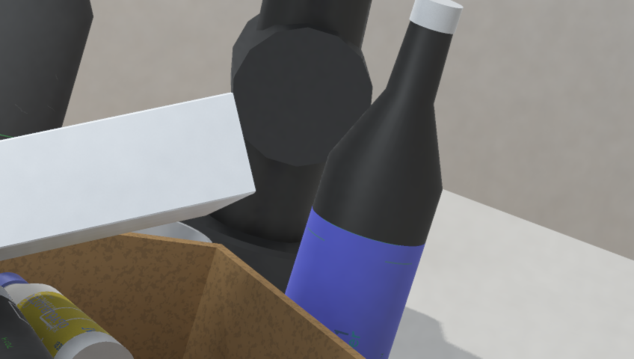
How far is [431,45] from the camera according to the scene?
5.275 feet

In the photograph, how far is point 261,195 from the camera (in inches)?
78.25

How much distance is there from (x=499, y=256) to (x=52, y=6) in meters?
0.85

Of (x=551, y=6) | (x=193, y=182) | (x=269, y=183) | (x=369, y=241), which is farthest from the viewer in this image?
(x=551, y=6)

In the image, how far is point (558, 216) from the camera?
4755 millimetres

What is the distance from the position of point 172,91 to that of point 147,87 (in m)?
0.05

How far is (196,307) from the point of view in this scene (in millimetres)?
1609

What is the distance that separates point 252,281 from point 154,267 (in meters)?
0.07

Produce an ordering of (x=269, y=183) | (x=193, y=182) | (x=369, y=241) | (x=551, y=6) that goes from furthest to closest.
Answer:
(x=551, y=6)
(x=269, y=183)
(x=369, y=241)
(x=193, y=182)

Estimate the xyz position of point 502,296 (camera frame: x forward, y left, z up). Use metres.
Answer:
(2.189, -0.157, -0.099)

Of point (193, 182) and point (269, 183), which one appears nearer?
point (193, 182)

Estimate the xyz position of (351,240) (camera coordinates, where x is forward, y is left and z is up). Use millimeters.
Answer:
(1614, -22, -38)

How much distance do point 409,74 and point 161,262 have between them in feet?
0.64

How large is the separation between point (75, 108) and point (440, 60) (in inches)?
106.14

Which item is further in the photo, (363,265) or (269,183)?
(269,183)

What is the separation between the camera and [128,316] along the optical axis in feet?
5.21

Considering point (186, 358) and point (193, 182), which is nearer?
point (193, 182)

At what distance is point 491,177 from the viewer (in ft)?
15.30

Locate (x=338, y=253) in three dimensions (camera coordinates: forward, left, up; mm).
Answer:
(1618, -13, -47)

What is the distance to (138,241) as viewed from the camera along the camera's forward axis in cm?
157.1

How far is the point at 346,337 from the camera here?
1627 mm

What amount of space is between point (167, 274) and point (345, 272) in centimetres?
11.3

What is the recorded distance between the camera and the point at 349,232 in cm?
161.4
